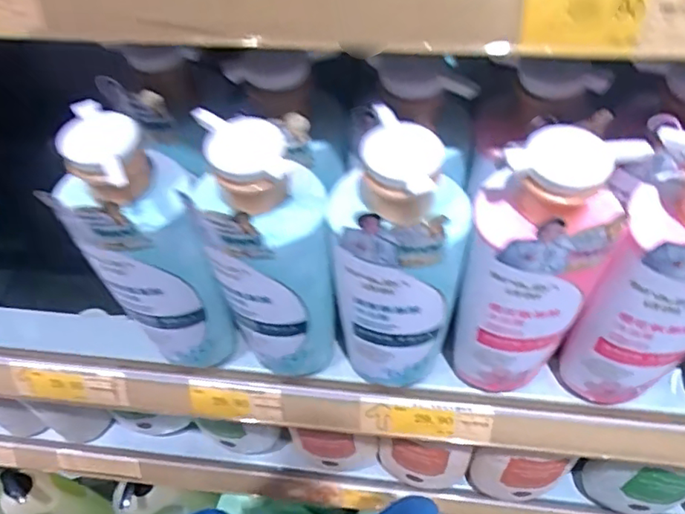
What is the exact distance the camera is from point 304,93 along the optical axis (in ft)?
1.16

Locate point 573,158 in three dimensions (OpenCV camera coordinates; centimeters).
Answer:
(11.8, -5.0, 29.0)

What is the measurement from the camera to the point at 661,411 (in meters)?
0.45

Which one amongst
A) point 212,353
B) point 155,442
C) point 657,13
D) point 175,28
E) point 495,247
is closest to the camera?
point 657,13

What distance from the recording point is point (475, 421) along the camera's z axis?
46.8 cm

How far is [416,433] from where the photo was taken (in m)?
0.48

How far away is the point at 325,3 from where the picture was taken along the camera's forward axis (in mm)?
274

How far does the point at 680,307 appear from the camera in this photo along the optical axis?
322 millimetres

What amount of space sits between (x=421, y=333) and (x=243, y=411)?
194mm

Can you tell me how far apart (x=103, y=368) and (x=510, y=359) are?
0.35m

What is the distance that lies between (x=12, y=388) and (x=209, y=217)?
354 millimetres

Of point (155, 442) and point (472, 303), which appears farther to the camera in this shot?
point (155, 442)

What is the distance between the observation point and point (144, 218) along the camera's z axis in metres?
0.34

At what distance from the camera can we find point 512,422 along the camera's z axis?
1.517ft

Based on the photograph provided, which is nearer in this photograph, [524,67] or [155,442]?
[524,67]

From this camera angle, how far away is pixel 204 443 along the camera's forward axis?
76.5cm

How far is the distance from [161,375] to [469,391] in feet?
0.87

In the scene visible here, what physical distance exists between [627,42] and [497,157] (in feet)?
0.35

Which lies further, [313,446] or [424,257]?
[313,446]

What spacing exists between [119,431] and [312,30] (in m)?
0.68

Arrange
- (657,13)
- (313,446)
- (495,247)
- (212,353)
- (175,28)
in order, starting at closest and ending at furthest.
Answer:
(657,13), (175,28), (495,247), (212,353), (313,446)

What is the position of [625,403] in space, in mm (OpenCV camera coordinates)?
(224, 116, 448)

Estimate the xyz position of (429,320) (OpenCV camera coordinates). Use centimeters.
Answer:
(5.7, 4.2, 37.2)
